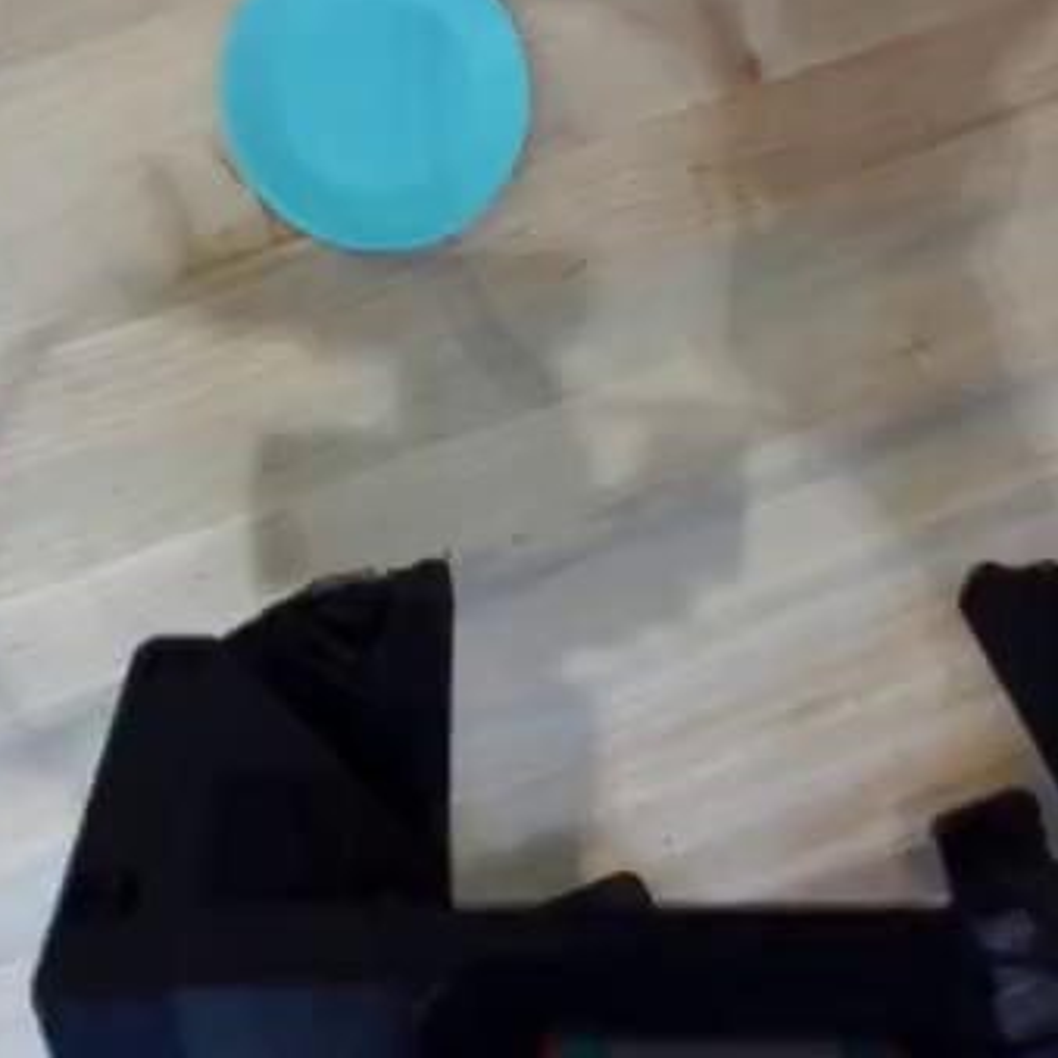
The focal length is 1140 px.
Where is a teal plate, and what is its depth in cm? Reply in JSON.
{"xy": [372, 92], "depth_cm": 42.8}
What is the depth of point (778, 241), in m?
0.458
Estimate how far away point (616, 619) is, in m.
0.468
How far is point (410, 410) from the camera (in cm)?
44.8
